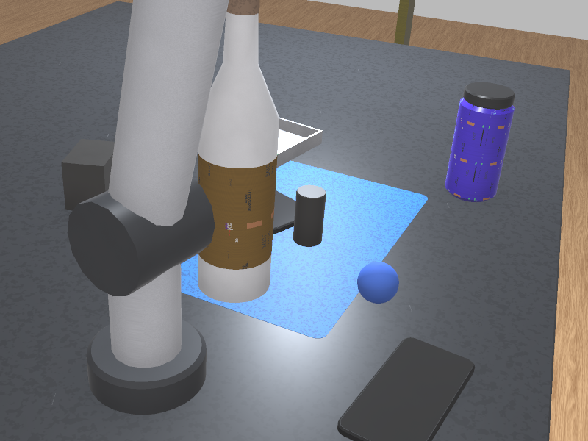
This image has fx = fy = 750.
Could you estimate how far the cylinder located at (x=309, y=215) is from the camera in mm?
The distance between the lens and the cylinder located at (x=309, y=215) is 849 millimetres.

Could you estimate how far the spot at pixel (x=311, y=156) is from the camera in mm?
The distance between the lens and the spot at pixel (x=311, y=156) is 1098 millimetres.

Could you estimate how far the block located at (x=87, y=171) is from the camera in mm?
The distance between the lens and the block located at (x=87, y=171) is 883 millimetres.

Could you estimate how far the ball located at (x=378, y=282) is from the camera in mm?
The distance between the lens and the ball located at (x=378, y=282) is 753 millimetres.

